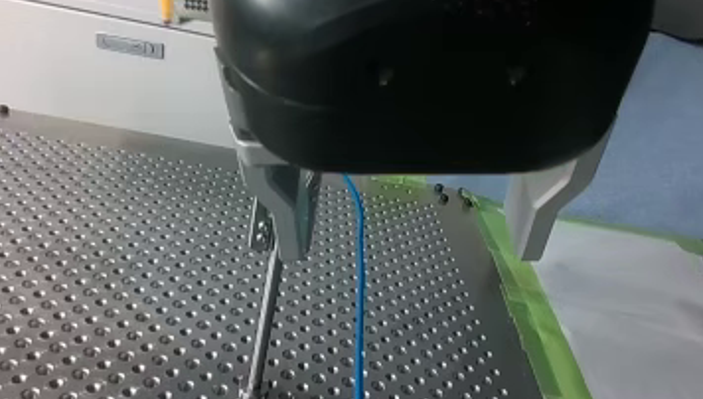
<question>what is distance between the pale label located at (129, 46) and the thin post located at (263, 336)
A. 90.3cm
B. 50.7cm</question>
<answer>A. 90.3cm</answer>
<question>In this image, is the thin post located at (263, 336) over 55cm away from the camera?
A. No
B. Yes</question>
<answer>A. No</answer>
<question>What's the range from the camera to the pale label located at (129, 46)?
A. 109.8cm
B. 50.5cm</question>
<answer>A. 109.8cm</answer>
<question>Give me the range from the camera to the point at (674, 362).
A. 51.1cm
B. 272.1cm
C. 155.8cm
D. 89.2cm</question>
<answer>A. 51.1cm</answer>
